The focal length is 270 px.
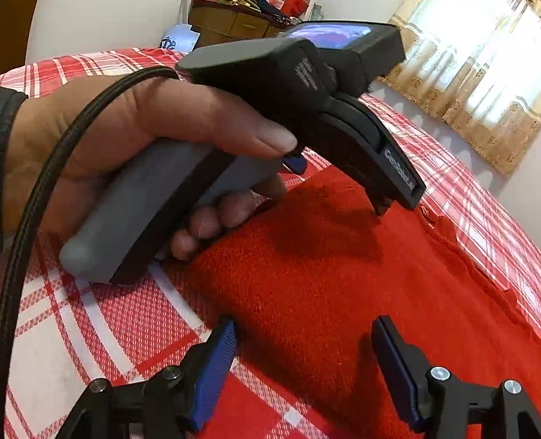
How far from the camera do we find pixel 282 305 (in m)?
0.110

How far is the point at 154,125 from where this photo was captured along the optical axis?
3.09 inches

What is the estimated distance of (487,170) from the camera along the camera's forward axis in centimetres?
144.2

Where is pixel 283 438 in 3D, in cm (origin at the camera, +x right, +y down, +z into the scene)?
(0.2, 8.3, 7.6)

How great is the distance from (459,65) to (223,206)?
212.8cm

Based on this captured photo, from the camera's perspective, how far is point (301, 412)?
3.40 inches

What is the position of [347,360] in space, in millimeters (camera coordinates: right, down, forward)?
(32, 61, 99)

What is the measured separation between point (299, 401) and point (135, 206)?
0.100 m

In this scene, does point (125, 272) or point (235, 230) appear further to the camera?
point (235, 230)

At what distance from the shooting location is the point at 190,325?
102mm

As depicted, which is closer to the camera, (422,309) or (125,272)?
(125,272)

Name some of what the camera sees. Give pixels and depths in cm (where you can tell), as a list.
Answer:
- black cable (24, 221)
- sweater (344, 281): 12.8 cm

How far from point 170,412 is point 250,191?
0.102 metres

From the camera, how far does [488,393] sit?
0.156 ft

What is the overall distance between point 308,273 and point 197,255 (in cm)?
5.4

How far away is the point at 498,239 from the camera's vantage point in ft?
1.327

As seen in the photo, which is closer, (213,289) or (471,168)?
(213,289)

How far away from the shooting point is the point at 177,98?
75 mm
